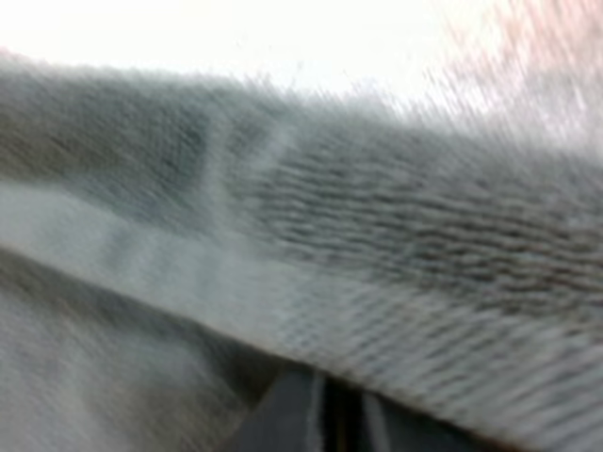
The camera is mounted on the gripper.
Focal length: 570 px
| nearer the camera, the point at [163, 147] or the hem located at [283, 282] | hem located at [283, 282] |
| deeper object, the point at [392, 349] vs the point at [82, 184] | point at [82, 184] |
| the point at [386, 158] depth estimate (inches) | 4.4 |
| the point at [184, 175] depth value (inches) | 5.5 |
